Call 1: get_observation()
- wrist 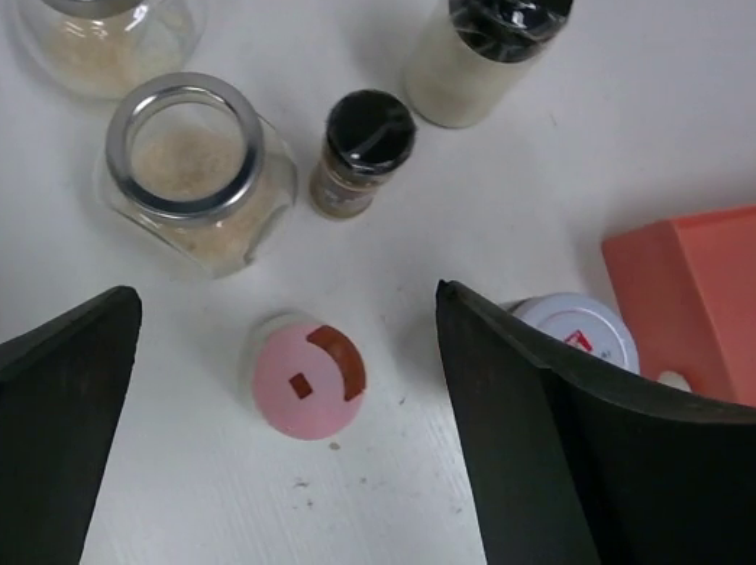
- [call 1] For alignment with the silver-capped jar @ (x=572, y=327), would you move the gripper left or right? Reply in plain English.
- The answer is right.
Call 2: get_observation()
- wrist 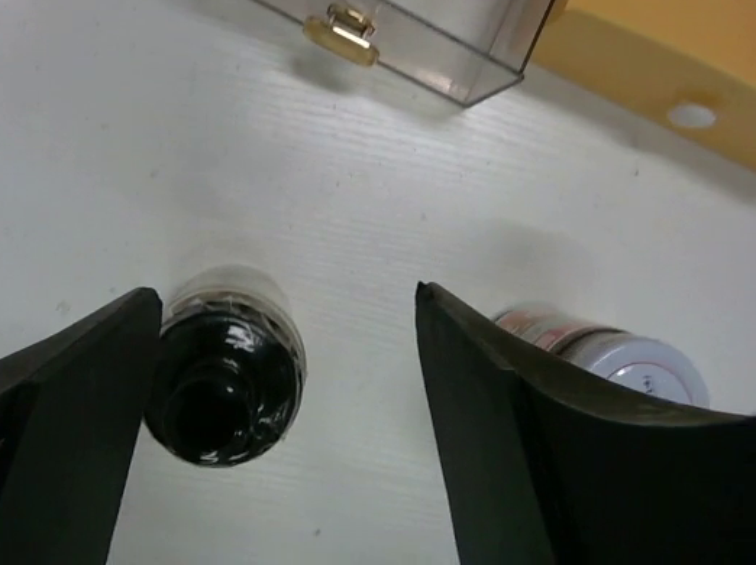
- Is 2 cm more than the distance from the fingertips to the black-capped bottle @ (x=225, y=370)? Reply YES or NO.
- NO
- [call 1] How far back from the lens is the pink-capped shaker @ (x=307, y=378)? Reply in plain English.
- Depth: 22.6 cm.
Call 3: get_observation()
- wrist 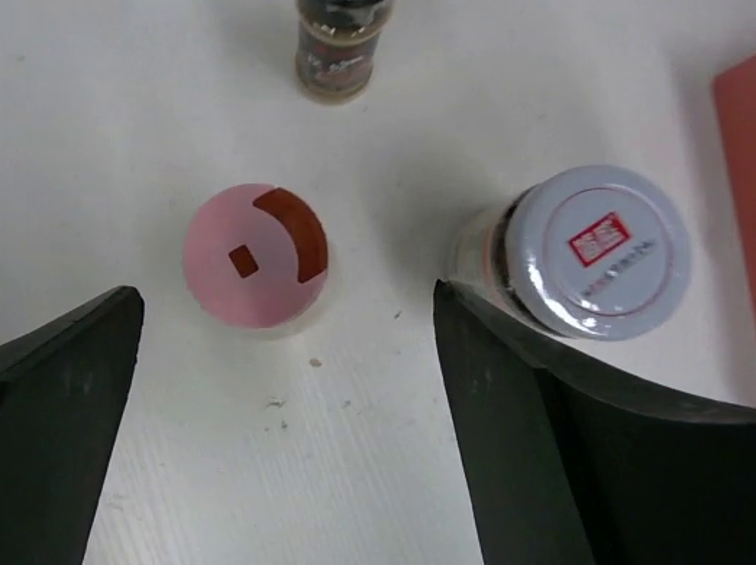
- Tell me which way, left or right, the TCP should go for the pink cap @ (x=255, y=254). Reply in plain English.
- The answer is left.
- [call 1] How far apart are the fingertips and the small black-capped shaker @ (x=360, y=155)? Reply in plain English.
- About 11.7 cm.
